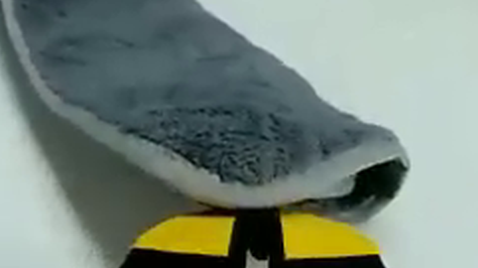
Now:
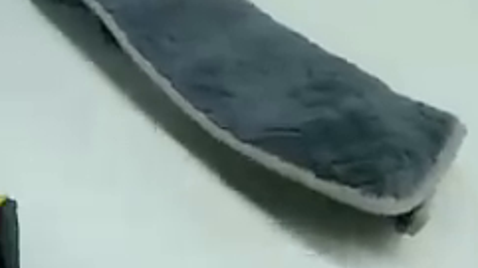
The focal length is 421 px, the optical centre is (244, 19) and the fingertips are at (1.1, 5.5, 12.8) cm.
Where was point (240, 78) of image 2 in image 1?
[103, 49]
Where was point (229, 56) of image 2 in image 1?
[114, 33]
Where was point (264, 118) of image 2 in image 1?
[110, 89]
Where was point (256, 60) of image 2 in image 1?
[145, 40]
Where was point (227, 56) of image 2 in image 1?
[112, 33]
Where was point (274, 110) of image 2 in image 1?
[128, 84]
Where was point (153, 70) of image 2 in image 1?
[20, 38]
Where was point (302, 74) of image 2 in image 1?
[192, 57]
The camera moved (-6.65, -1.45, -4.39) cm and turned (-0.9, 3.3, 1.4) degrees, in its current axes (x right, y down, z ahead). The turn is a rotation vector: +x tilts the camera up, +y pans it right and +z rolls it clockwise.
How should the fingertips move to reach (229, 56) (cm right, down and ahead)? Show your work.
Same point in image 1: (114, 33)
Lens distortion: small
With the camera's turn undone = (114, 33) rotated by (0.9, -3.3, -1.4) degrees = (87, 30)
Shift in x = 87 - 229 = -142 px
Pixels from centre = 87 - 244 = -157 px
Depth = (focal length * move right - pixels from centre * move ahead) / shift = (421 * (-6.65) - (-157) * (-4.39)) / (-142) = (-2799.65 - 689.23) / (-142) = -3488.88 / (-142) = 24.6 cm
Right of the camera = (x - centre x) * depth / focal length = (229 - 244) * 24.6 / 421 = -0.9 cm
Down from the camera = (y - centre y) * depth / focal length = (56 - 19) * 24.6 / 421 = 2.2 cm
Offset = (right, down, depth) - fingertips = (-0.9, 2.2, 24.6) - (1.1, 5.5, 12.8) = (-2.0, -3.3, 11.8) cm
Would the fingertips close on that exact spot? no
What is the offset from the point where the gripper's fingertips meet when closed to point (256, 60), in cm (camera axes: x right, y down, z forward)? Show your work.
Same point in image 1: (145, 40)
Lens distortion: small
With the camera's turn undone = (145, 40) rotated by (0.9, -3.3, -1.4) degrees = (120, 36)
Shift in x = 120 - 256 = -136 px
Pixels from centre = 120 - 244 = -124 px
Depth = (focal length * move right - pixels from centre * move ahead) / shift = (421 * (-6.65) - (-124) * (-4.39)) / (-136) = (-2799.65 - 544.36) / (-136) = -3344.01 / (-136) = 24.6 cm
Right of the camera = (x - centre x) * depth / focal length = (256 - 244) * 24.6 / 421 = 0.7 cm
Down from the camera = (y - centre y) * depth / focal length = (60 - 19) * 24.6 / 421 = 2.4 cm
Offset = (right, down, depth) - fingertips = (0.7, 2.4, 24.6) - (1.1, 5.5, 12.8) = (-0.4, -3.1, 11.8) cm
Would the fingertips close on that exact spot? no
